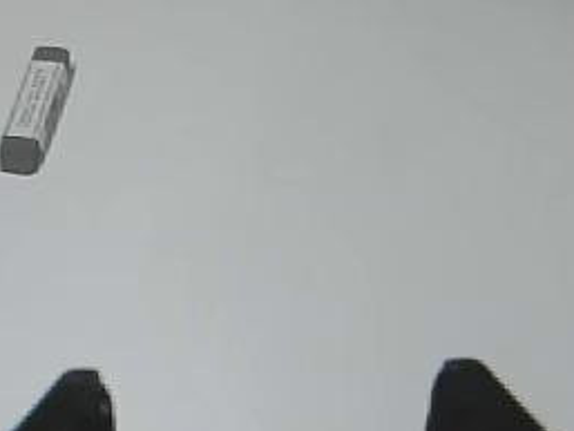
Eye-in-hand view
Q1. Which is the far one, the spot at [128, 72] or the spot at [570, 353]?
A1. spot at [128, 72]

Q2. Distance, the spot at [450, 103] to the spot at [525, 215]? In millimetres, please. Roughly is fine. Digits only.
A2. 64

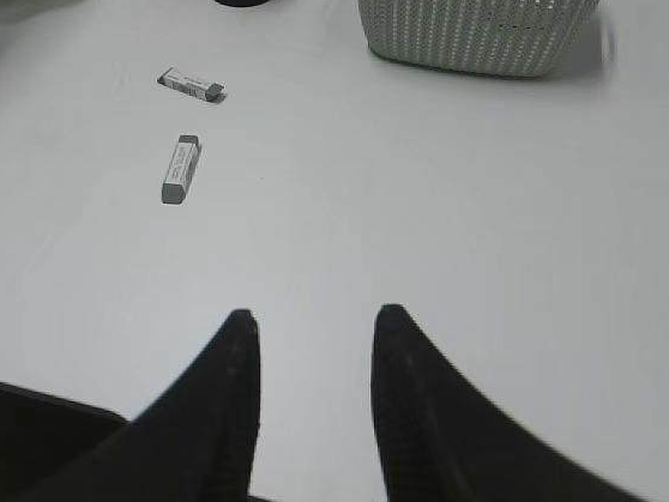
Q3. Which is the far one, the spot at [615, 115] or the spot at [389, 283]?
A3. spot at [615, 115]

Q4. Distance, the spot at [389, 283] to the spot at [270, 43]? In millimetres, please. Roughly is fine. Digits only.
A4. 281

